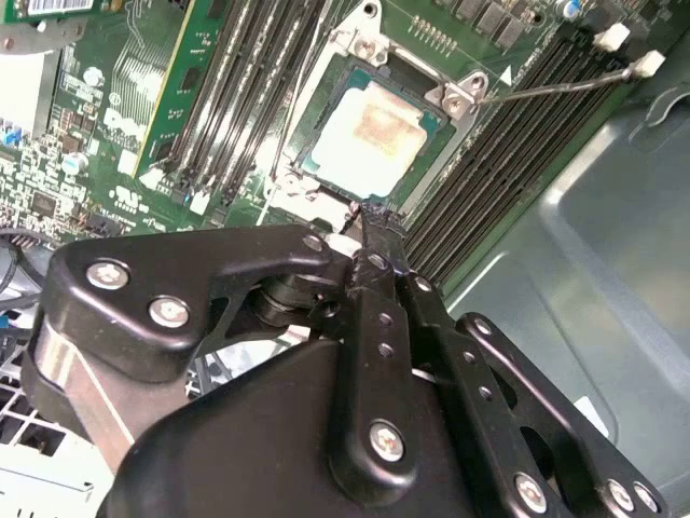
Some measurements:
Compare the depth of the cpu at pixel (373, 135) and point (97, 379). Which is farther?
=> cpu at pixel (373, 135)
